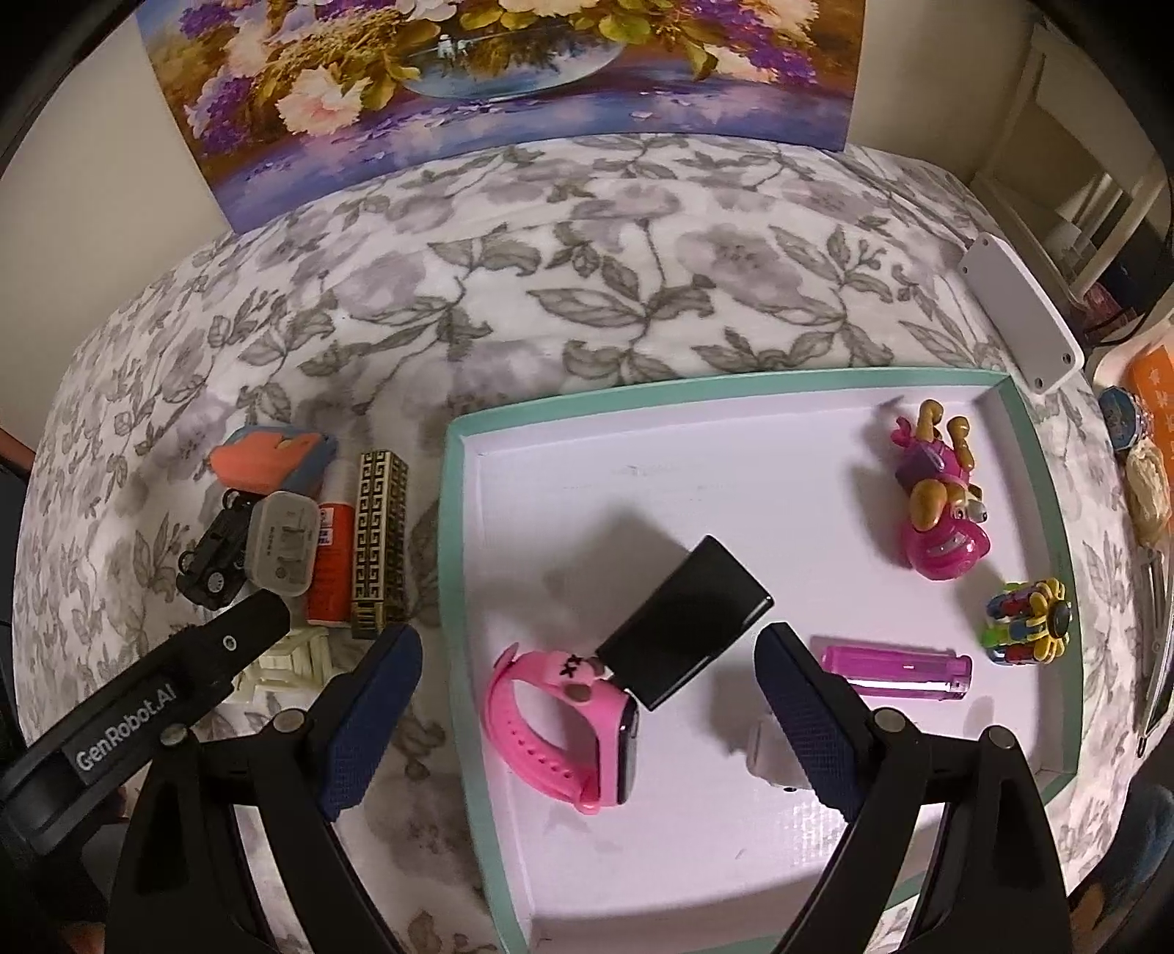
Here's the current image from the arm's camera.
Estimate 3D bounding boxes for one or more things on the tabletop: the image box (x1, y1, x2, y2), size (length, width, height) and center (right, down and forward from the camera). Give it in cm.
- patterned gold black box: [352, 451, 408, 638]; [7.7, 1.9, 1.9]; [-8.5, 2.7, 17.4] cm

